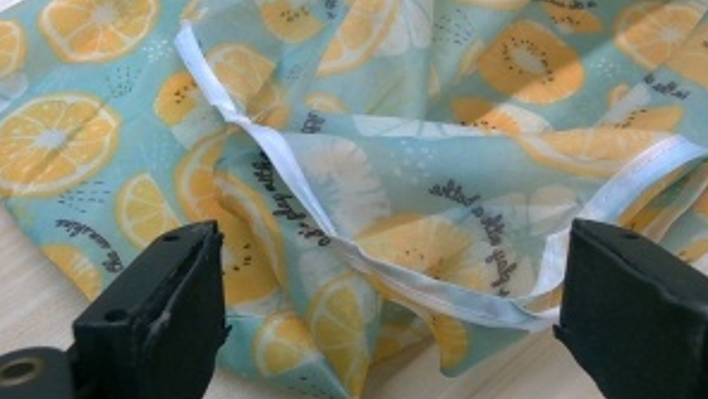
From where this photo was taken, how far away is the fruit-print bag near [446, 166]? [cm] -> 14.7 centimetres
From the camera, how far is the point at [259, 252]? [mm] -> 173 millimetres
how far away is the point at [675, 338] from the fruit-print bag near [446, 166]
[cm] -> 8.5 centimetres
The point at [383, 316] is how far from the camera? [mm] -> 162 millimetres
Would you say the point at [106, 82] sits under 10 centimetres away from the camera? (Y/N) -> N
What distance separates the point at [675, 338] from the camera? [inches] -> 2.7 inches
